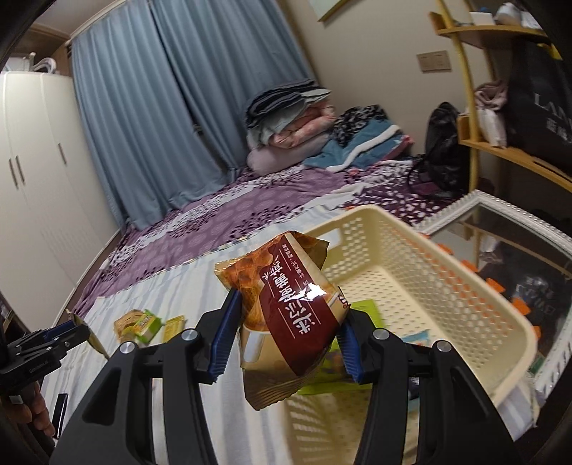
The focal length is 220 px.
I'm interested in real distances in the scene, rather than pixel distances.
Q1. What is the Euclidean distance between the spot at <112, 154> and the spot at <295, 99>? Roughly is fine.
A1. 1.37 metres

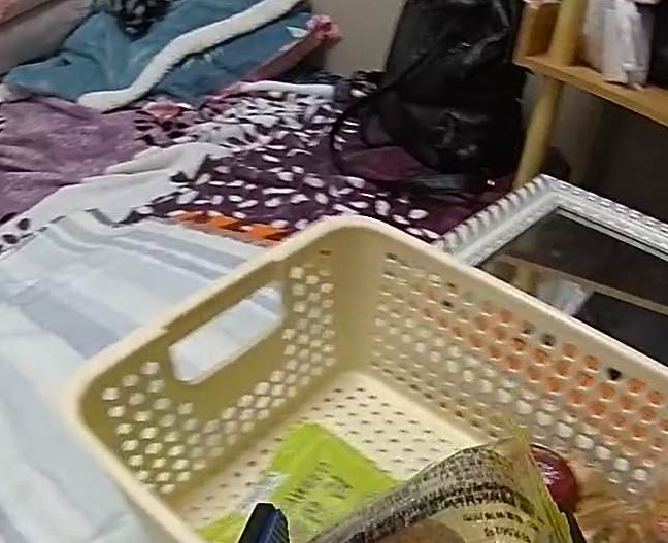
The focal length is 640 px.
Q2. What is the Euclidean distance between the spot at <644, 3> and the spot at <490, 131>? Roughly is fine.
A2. 0.28 metres

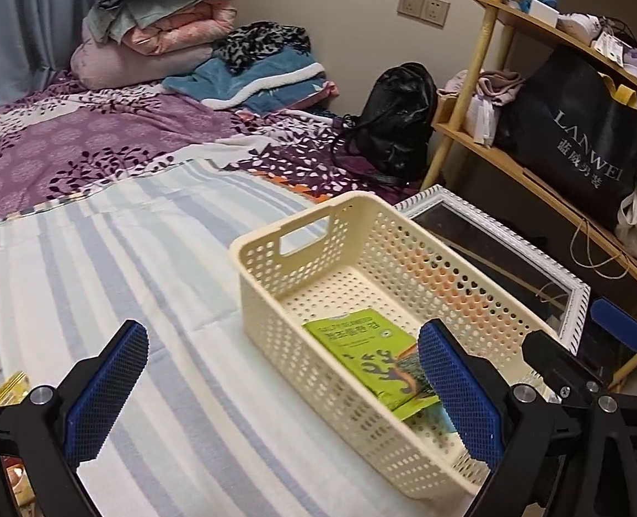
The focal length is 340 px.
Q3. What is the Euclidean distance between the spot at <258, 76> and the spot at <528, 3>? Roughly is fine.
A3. 0.89 metres

